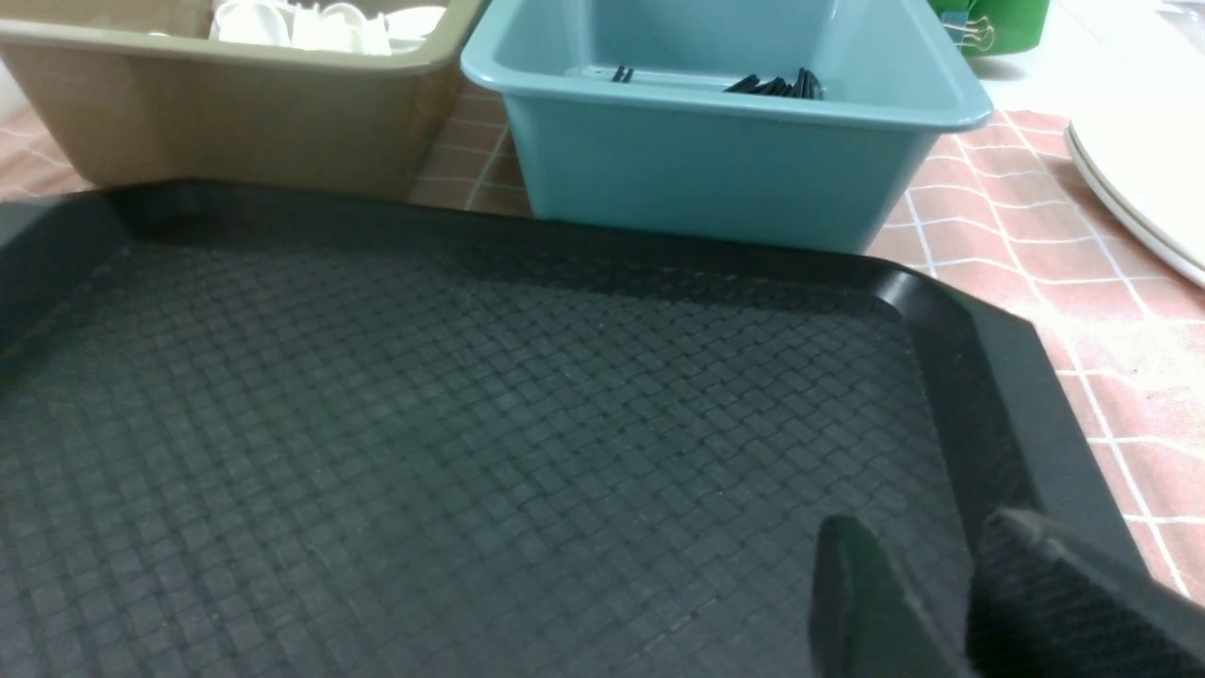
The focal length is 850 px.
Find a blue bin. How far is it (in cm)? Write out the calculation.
Pixel: (654, 153)
Endpoints: (511, 126), (978, 126)
Size in the image = 978 - 511 = 467 px
Actual size ≈ 19.1 cm
Depth = focal length * actual size / size in the image = 850 * 19.1 / 467 = 34.8 cm
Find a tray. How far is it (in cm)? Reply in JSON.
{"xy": [416, 441], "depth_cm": 31.0}
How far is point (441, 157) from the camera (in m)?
0.496
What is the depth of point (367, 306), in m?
0.374
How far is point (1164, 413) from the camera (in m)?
0.332
